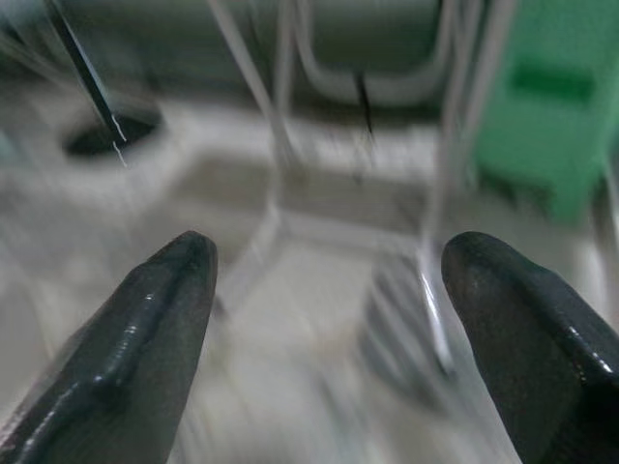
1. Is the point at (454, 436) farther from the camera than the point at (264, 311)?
nope
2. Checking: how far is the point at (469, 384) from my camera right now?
I'd estimate 29 inches.
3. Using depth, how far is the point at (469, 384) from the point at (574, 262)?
Straight line: 16 inches.
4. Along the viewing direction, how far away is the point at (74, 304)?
Roughly 36 inches from the viewpoint.
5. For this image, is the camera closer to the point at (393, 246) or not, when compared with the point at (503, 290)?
nope
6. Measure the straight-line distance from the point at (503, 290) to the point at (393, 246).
approx 33 inches
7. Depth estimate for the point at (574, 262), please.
Looks like 35 inches.
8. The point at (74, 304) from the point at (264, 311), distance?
I get 18 inches.
